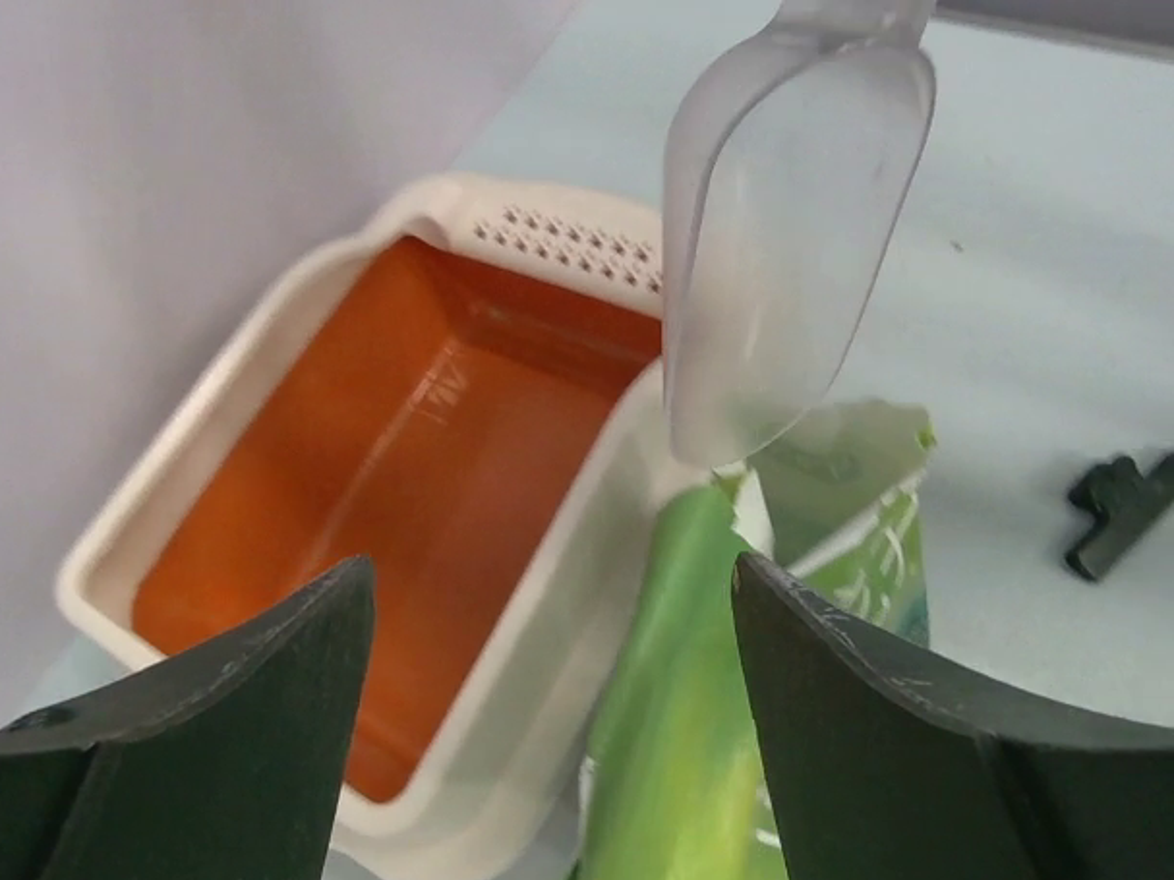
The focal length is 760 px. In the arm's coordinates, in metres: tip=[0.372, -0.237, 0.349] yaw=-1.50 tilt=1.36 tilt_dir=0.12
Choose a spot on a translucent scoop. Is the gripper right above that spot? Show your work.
Translucent scoop: pixel (797, 136)
Spot straight below the gripper: (614, 642)
Error right in the picture: about 0.058 m
Error up in the picture: about 0.084 m
Picture right, in the arm's axes = (cos(yaw), sin(yaw)) = (cos(-1.50), sin(-1.50)) = (0.071, -0.997)
Picture up, in the arm's axes = (-sin(yaw), cos(yaw)) = (0.997, 0.071)
Move = error right * picture right + error up * picture up = 0.058 * (0.071, -0.997) + 0.084 * (0.997, 0.071) = (0.088, -0.052) m
New position = tip + move = (0.372, -0.237) + (0.088, -0.052) = (0.460, -0.289) m
Distance to move = sqrt(0.088^2 + (-0.052)^2) = 0.102 m
Lined up (within 0.02 m)? 0.102 >= 0.02, so no
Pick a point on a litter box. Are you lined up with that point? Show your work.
Litter box: pixel (432, 405)
Spot straight below the gripper: (614, 642)
Error right in the picture: about -0.176 m
Error up in the picture: about 0.252 m
Picture right, in the arm's axes = (cos(yaw), sin(yaw)) = (cos(-1.50), sin(-1.50)) = (0.071, -0.997)
Picture up, in the arm's axes = (-sin(yaw), cos(yaw)) = (0.997, 0.071)
Move = error right * picture right + error up * picture up = -0.176 * (0.071, -0.997) + 0.252 * (0.997, 0.071) = (0.239, 0.193) m
New position = tip + move = (0.372, -0.237) + (0.239, 0.193) = (0.611, -0.044) m
Distance to move = sqrt(0.239^2 + 0.193^2) = 0.307 m
Lined up (within 0.02 m)? 0.307 >= 0.02, so no
